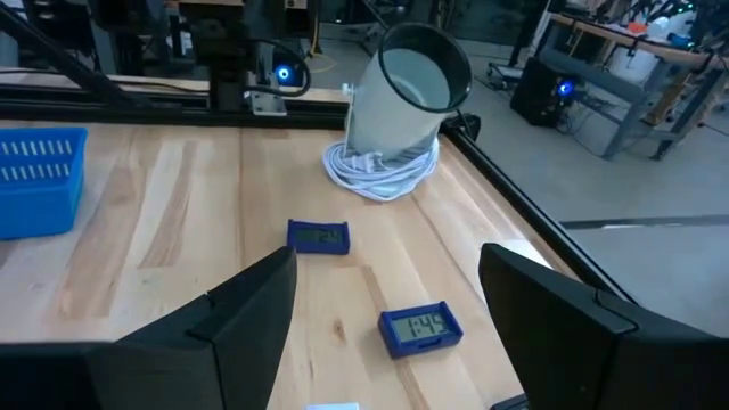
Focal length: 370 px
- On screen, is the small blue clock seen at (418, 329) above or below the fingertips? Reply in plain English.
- In the photo, the small blue clock seen at (418, 329) is below the fingertips.
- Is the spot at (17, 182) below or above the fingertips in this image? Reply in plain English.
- The spot at (17, 182) appears above the fingertips in the image.
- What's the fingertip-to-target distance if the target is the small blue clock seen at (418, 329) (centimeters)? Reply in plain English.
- The separation between the fingertips and the small blue clock seen at (418, 329) measures 21.4 centimeters.
